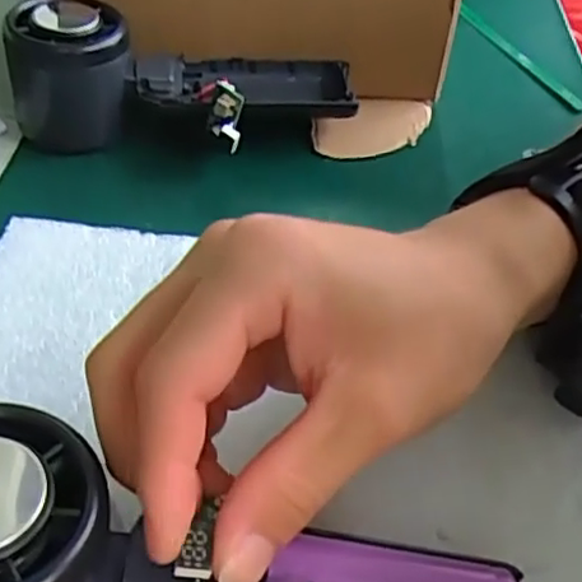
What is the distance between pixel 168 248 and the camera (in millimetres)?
313

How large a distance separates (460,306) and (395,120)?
227mm

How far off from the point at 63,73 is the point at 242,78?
9.6 cm

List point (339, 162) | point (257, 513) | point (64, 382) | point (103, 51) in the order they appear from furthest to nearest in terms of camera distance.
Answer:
1. point (339, 162)
2. point (103, 51)
3. point (64, 382)
4. point (257, 513)

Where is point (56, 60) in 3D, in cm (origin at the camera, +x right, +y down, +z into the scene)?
(-10.2, -10.0, 33.9)

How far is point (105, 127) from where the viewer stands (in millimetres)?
369

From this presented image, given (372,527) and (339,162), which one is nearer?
(372,527)

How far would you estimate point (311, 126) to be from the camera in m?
0.393

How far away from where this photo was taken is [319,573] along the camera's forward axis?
0.196 meters

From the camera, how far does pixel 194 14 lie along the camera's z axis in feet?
1.314

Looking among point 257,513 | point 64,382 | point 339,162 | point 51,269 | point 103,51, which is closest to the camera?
point 257,513

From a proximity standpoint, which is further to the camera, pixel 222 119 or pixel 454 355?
pixel 222 119

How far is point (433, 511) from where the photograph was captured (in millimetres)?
238

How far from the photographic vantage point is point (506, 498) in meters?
0.244

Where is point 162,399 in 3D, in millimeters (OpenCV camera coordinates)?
(-29, 24, 173)

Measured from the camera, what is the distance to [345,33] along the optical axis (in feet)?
1.379

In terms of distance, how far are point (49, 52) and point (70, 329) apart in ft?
0.441

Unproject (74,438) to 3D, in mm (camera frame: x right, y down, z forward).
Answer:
(-53, 36, 186)

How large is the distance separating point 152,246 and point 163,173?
0.250 feet

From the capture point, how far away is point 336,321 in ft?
0.605

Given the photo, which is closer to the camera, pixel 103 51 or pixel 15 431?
pixel 15 431

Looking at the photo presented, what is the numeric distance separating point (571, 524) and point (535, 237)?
0.289ft

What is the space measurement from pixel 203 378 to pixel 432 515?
0.329 ft
